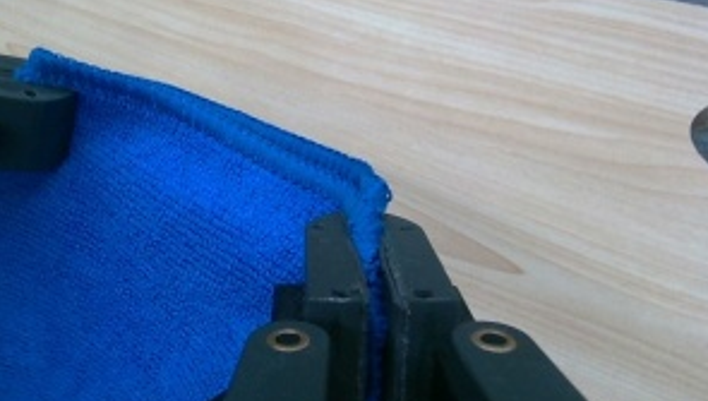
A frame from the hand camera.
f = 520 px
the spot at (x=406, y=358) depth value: 7.5 cm
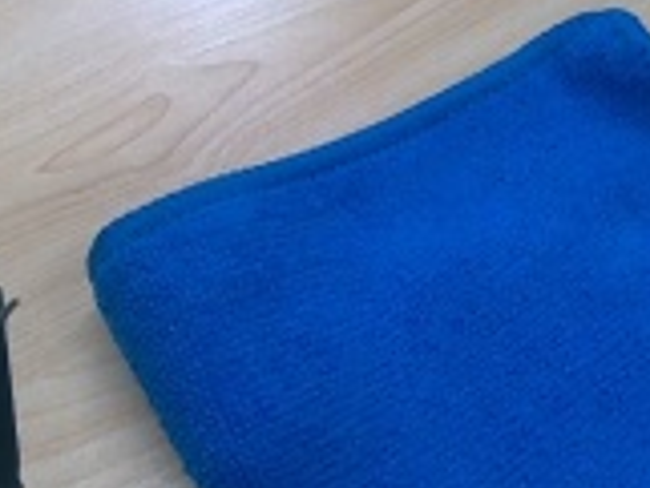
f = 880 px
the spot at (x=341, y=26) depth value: 23.7 cm
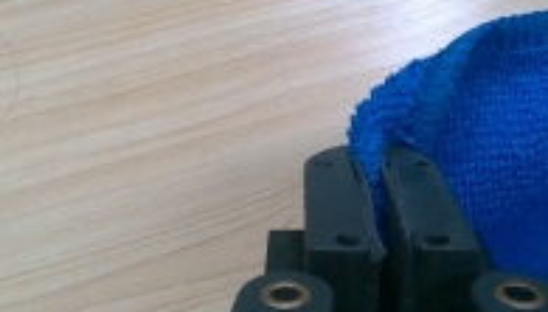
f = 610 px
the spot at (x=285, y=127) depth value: 22.9 cm
